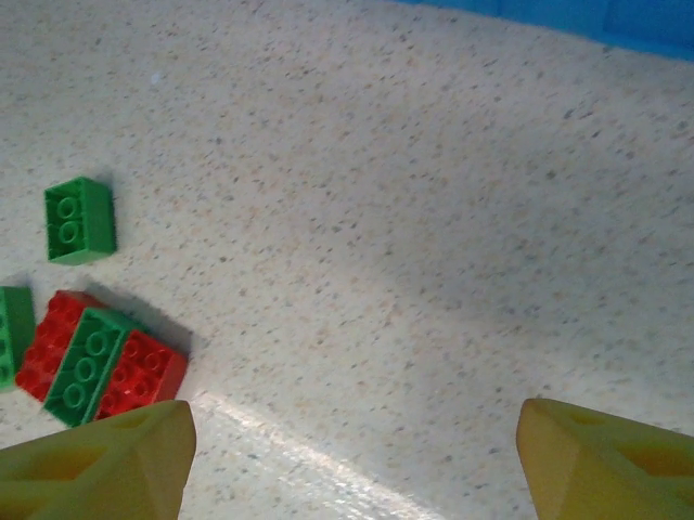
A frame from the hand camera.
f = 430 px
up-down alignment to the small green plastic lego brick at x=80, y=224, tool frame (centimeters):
2.0 down
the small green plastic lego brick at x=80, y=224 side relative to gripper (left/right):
left
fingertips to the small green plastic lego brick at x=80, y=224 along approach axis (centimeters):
17.4
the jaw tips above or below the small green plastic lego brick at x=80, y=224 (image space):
below
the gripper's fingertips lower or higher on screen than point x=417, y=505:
higher
